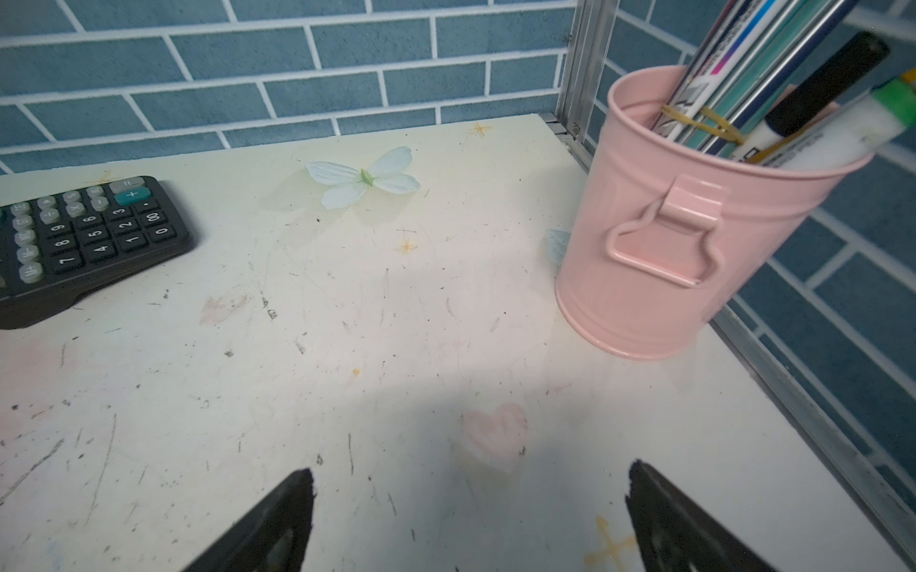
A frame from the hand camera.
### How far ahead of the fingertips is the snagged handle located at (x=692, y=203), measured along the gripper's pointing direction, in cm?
Approx. 6.7 cm.

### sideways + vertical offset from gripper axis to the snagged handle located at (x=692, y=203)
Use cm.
9.0 cm right and 6.2 cm up in the gripper frame.

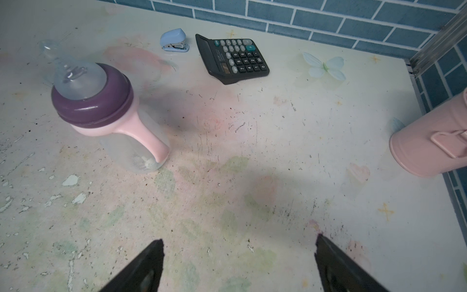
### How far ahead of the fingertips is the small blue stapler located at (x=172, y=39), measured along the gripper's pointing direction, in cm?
Approx. 38.3 cm.

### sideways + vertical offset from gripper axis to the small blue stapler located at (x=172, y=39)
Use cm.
14.9 cm left and 13.6 cm up in the gripper frame.

